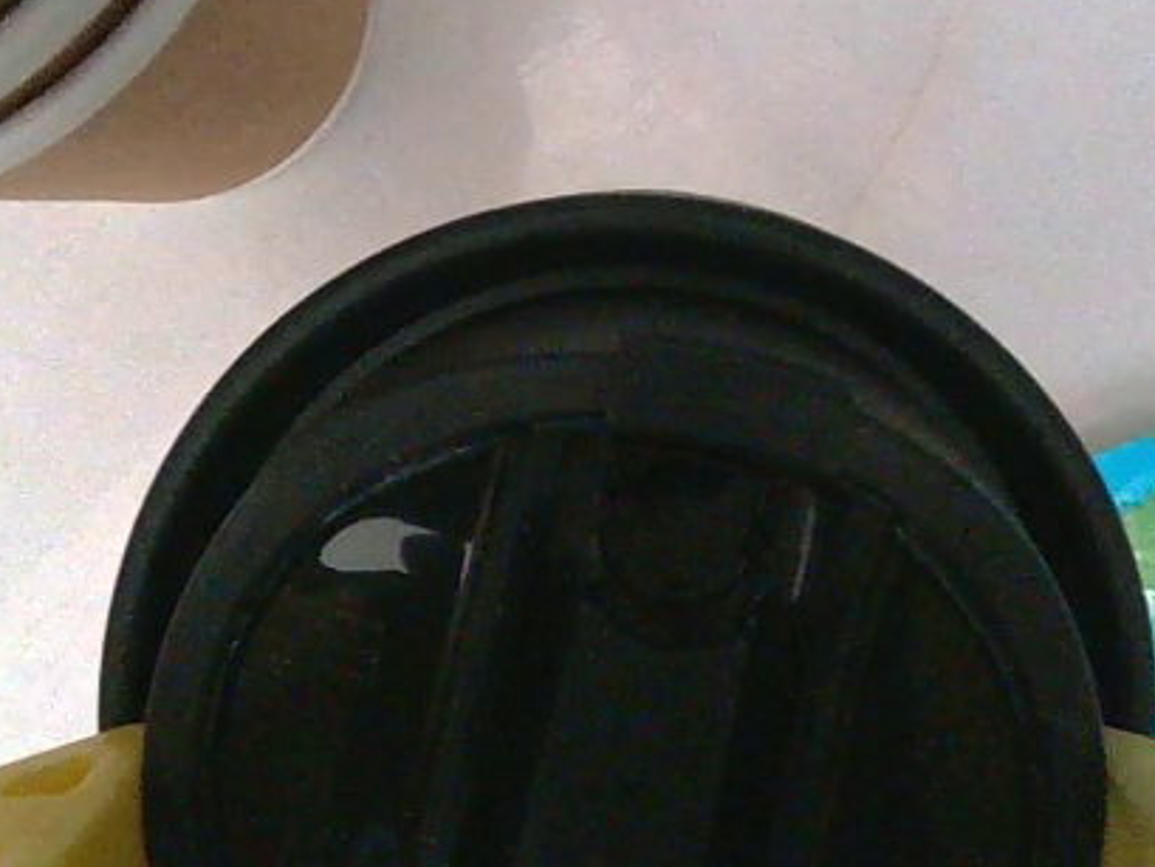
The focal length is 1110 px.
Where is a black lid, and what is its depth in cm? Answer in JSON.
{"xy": [622, 701], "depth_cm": 8.0}
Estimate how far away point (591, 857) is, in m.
0.081
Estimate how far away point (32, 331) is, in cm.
18.2
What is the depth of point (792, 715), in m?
0.079
